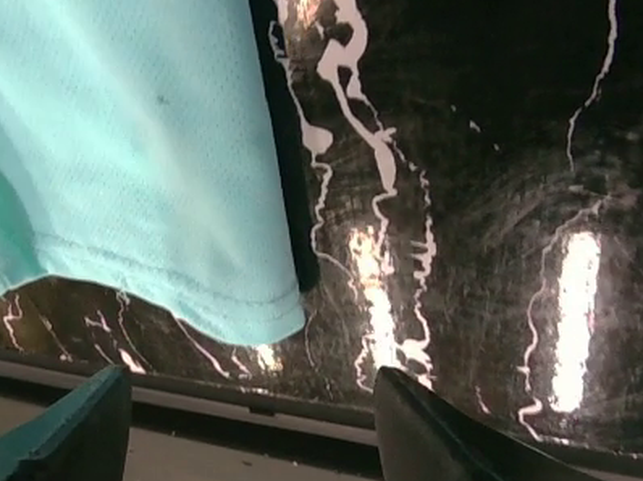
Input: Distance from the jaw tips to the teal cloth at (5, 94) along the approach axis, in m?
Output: 0.057 m.
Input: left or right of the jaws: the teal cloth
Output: Left.
